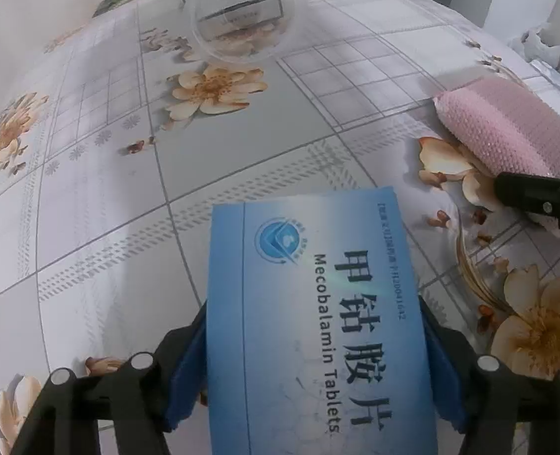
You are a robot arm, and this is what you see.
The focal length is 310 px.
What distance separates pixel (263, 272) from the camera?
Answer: approximately 96 millimeters
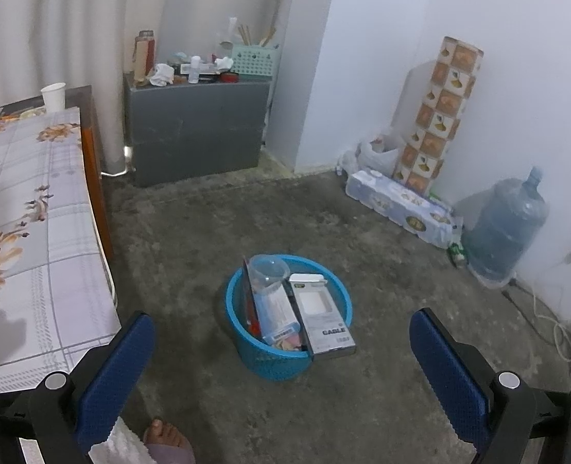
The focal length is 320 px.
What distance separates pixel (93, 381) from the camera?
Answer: approximately 61 millimeters
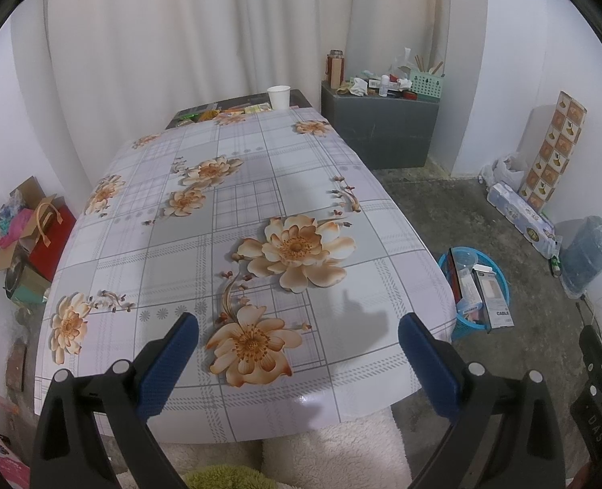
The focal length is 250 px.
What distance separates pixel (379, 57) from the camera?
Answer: approximately 970 millimeters
